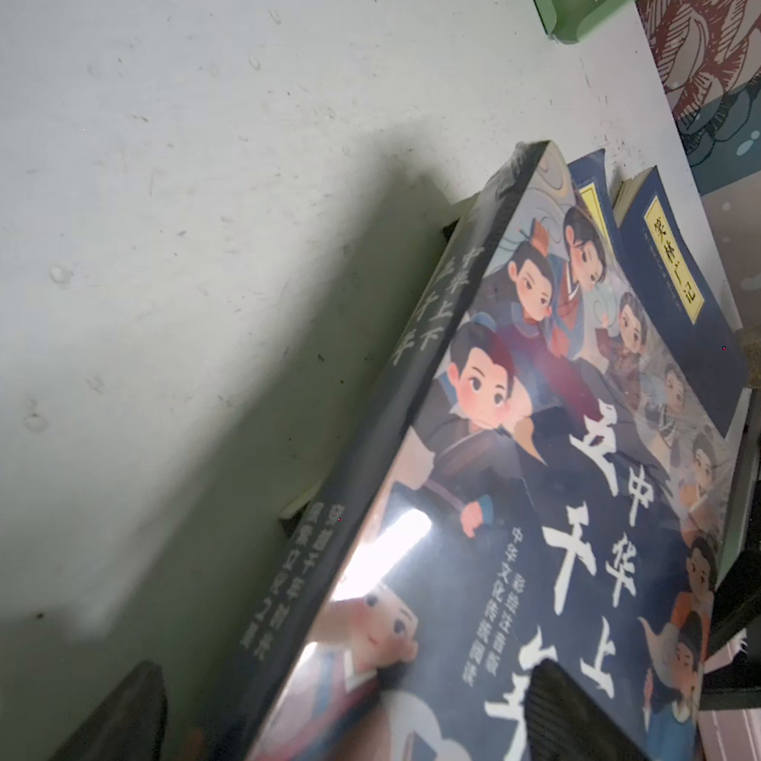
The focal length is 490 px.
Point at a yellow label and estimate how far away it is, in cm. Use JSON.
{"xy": [655, 216], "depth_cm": 35.2}
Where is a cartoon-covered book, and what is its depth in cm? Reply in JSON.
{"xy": [507, 536], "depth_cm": 13.1}
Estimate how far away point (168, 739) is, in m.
0.11
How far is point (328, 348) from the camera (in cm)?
15.8
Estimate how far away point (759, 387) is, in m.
0.53
